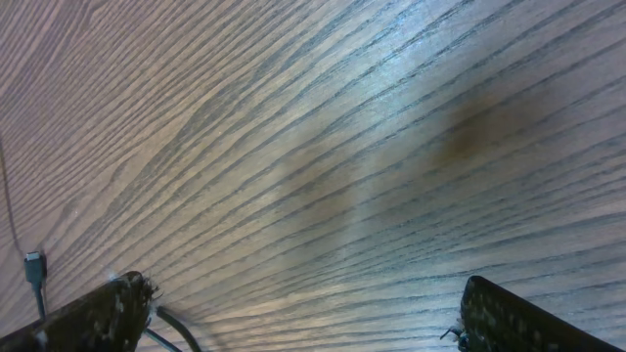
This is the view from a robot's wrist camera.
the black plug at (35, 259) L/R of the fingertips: left
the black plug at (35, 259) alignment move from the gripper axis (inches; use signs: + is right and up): [-9, -4]
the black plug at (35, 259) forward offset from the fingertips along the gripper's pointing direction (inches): 6
